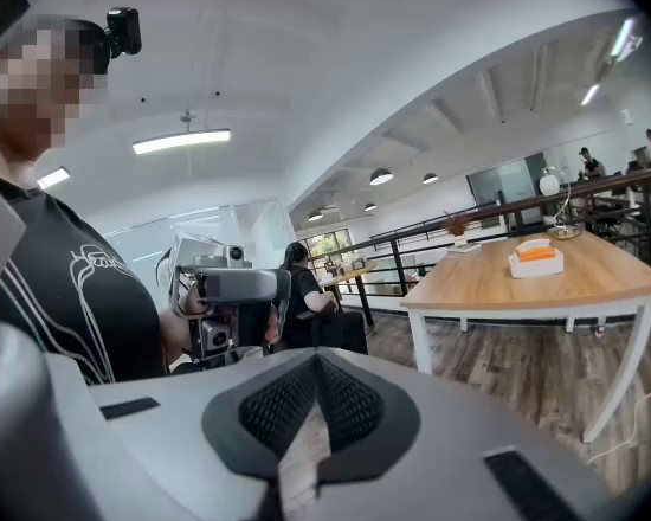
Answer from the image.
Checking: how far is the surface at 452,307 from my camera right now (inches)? About 24.4 in from the camera.
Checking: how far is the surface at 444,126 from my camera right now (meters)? Its depth is about 4.204 m.
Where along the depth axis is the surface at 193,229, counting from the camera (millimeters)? Around 2702 mm.
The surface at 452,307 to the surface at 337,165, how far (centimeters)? The distance is about 250.6 cm.
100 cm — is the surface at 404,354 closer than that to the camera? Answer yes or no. no
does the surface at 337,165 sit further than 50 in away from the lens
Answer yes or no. yes
